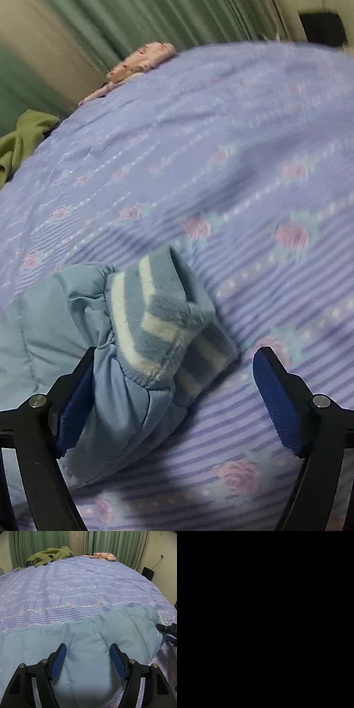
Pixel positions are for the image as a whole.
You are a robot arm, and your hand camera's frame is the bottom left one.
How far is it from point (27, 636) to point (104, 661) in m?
0.17

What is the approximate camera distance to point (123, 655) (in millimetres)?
87

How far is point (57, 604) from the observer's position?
0.742 ft

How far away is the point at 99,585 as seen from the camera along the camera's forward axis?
30.8 cm

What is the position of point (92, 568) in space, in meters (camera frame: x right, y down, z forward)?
(0.025, -0.321, 0.462)

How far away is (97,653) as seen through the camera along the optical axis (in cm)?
13.1

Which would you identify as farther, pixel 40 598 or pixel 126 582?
pixel 126 582

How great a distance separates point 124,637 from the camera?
0.15 meters

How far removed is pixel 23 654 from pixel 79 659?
0.12m

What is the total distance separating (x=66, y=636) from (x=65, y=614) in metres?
0.06

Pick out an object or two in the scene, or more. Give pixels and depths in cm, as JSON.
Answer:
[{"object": "bed", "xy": [84, 588], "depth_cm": 28.6}, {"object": "pants", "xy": [84, 639], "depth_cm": 15.1}]

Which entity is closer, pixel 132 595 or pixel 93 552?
pixel 132 595

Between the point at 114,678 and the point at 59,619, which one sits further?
the point at 59,619

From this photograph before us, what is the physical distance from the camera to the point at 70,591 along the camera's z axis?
0.27 meters

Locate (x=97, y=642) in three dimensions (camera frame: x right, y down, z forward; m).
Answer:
(0.015, 0.041, 0.146)

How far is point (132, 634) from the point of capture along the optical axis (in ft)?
0.50

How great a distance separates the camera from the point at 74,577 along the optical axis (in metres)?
0.34

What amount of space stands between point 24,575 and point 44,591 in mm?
401
